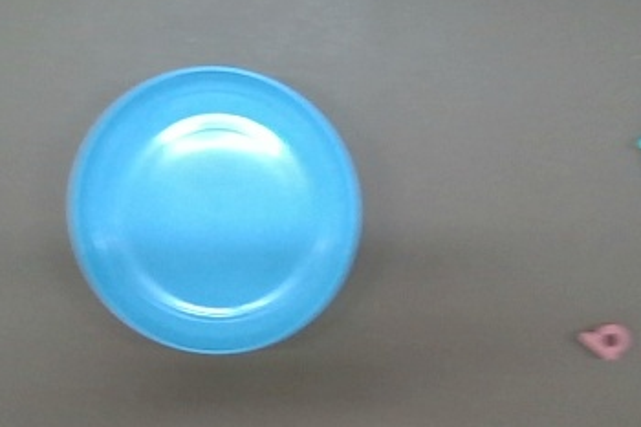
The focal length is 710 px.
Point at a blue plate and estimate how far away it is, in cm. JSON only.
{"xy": [217, 208], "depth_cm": 50.8}
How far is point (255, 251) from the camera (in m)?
0.514
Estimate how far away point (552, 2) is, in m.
0.485
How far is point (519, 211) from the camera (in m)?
0.514
